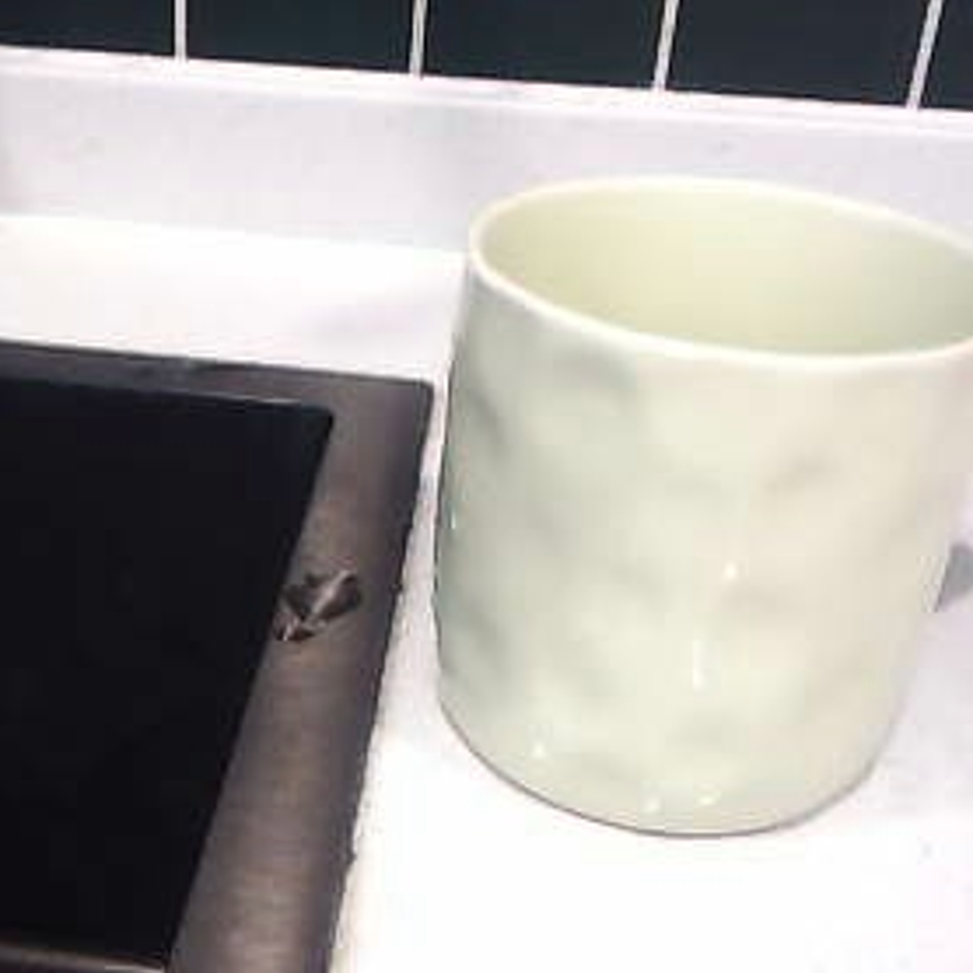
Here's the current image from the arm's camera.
Query: Which way should someone move the sink @ (281, 820) so it appears centred left-to-right in the photo, with the camera unchanged?
a. left
b. right
Result: b
Query: Is the gripper opening of 190 millimetres too narrow to fit around the mug?
a. Yes
b. No
Result: b
Query: In relation to the sink @ (281, 820), is the mug right or left in the image?
a. right
b. left
Result: a
Query: If someone slid the sink @ (281, 820) over to the mug, would it travel up or down in the frame?
a. down
b. up
Result: b
